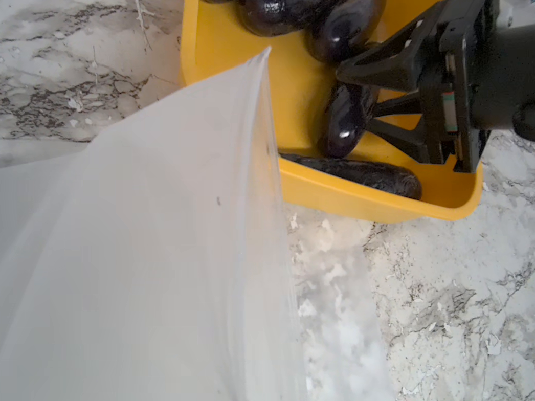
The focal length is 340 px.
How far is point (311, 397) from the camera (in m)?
0.248
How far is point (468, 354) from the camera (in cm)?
32.8
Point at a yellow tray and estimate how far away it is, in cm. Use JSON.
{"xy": [231, 42], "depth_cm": 28.6}
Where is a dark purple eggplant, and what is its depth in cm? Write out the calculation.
Position in the image: (392, 179)
Opposite edges: (291, 154), (421, 186)
Apparent size = √((421 − 291)² + (186 − 154)²) = 134 px
Real size ≈ 11.1 cm
Depth = focal length × real size ÷ apparent size = 340 × 11.1 ÷ 134 = 28.2 cm
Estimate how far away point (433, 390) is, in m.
0.299
